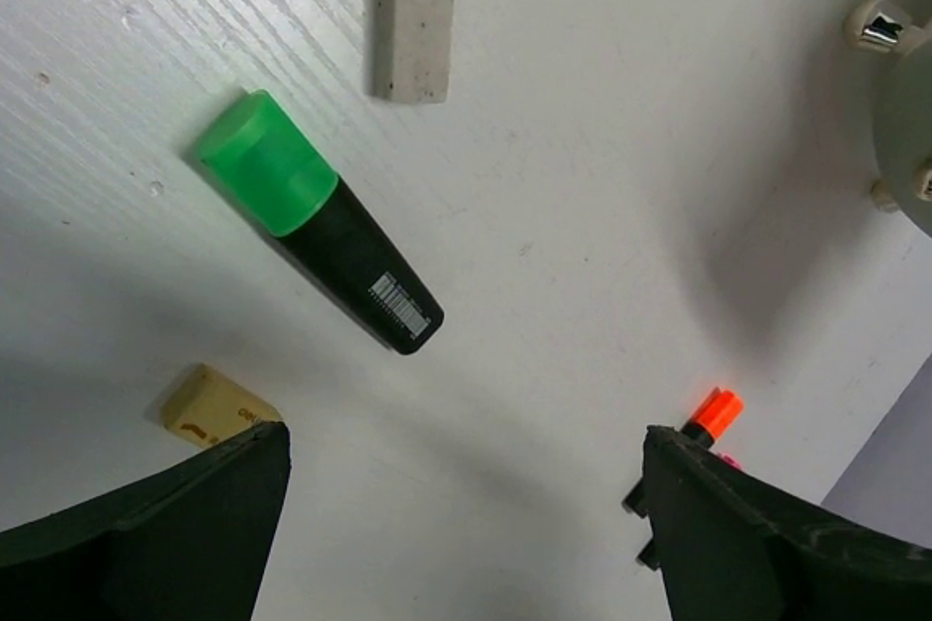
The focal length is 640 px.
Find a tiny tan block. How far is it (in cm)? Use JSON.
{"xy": [211, 407], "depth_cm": 20.2}
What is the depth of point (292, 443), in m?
0.241
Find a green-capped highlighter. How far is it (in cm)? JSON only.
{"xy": [255, 149], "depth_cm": 17.0}
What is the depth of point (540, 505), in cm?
36.9
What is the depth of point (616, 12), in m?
0.242
